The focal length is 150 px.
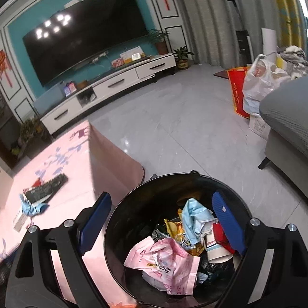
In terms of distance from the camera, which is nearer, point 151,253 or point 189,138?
point 151,253

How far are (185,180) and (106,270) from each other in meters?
0.20

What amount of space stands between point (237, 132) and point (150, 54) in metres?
1.79

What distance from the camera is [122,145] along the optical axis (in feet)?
3.52

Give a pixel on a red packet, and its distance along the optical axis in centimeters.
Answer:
(220, 237), 19.7 centimeters

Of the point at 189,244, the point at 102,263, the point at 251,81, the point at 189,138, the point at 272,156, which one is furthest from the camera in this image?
the point at 189,138

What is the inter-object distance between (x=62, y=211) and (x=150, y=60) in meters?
1.97

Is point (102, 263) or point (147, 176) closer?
point (102, 263)

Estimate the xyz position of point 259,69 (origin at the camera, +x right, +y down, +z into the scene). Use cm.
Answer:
(50.2, -41.4, 48.2)

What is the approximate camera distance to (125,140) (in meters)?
1.10

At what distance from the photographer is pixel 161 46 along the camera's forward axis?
68.06 inches

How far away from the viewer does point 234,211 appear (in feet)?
0.26

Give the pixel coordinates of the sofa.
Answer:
[307, 132]

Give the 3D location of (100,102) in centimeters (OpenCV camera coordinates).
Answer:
(-70.9, -68.4, 176.2)

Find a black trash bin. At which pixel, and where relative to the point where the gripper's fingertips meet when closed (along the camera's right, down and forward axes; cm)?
(117,227), offset (-7.3, 8.9, 9.4)

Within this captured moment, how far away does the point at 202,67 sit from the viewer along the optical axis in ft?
6.28

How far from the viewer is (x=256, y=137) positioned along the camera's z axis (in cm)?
73.7

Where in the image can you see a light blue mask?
(31, 207)

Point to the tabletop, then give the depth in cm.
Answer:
[75,170], 35.0 cm

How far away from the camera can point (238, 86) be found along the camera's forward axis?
77.0 centimetres

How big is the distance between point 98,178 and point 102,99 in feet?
5.47

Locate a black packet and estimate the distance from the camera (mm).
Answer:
(45, 188), 293 mm

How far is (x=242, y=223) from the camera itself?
0.222 feet
